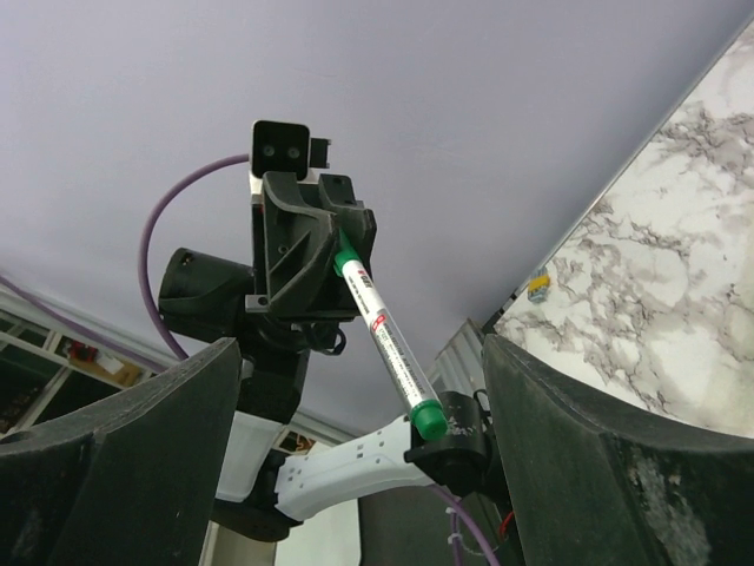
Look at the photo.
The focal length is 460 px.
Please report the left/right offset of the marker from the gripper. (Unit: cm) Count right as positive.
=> 1.6
